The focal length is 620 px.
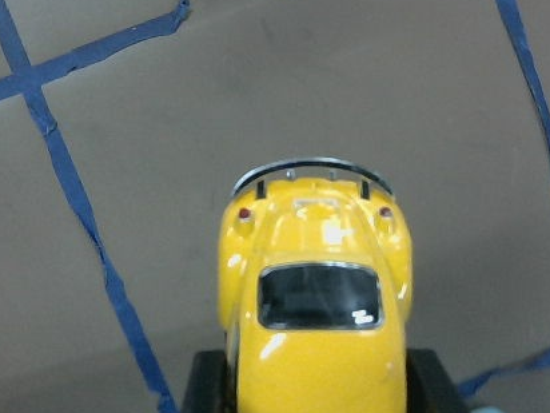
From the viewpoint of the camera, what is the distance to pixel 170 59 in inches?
11.96

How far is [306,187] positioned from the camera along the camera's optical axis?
0.515ft

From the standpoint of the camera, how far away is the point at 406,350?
0.510 ft

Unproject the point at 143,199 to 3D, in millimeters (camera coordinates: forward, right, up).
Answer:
(316, -67, 4)

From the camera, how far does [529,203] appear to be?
32.5cm

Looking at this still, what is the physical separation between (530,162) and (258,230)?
0.219 metres

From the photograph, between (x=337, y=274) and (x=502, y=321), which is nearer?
(x=337, y=274)

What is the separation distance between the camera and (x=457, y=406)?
0.130m

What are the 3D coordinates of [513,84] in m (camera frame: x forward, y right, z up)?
(0.313, 0.122, 0.062)

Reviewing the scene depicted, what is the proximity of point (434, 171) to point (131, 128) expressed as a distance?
0.157 m

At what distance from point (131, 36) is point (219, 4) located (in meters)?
0.047

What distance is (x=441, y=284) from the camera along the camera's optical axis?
0.331 m

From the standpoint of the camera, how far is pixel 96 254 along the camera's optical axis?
32.0 cm

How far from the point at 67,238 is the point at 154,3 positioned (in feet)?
0.417

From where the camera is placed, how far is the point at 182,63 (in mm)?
304

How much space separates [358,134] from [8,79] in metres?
0.177

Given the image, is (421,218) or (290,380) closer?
(290,380)

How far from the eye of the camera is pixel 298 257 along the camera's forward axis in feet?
0.467

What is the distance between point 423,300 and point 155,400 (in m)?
0.152

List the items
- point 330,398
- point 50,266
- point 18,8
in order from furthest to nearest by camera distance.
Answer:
1. point 50,266
2. point 18,8
3. point 330,398

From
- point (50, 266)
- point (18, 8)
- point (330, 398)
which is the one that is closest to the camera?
point (330, 398)

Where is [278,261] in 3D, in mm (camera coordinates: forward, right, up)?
(142, 1, -12)

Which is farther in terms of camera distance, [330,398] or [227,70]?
[227,70]
